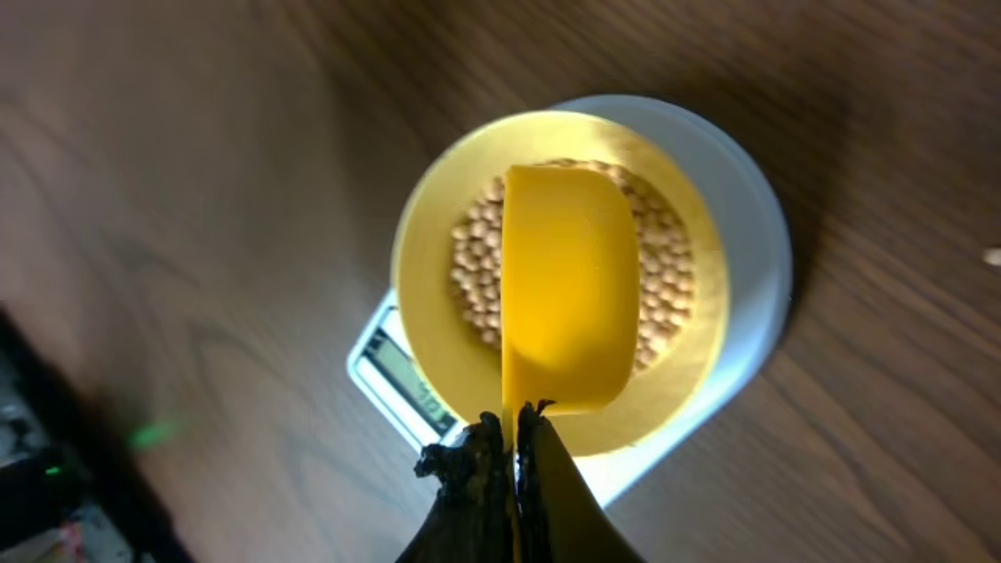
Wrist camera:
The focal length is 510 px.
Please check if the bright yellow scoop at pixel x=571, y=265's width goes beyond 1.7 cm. yes
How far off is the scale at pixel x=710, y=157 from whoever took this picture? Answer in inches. about 7.3 in
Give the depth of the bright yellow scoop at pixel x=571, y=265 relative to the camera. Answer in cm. about 11.4 cm
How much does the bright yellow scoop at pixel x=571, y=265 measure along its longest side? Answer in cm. about 5.9 cm
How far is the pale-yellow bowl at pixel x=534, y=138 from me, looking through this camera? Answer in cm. about 18.1 cm
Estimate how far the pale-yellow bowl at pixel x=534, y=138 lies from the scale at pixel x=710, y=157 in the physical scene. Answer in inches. about 2.6 in
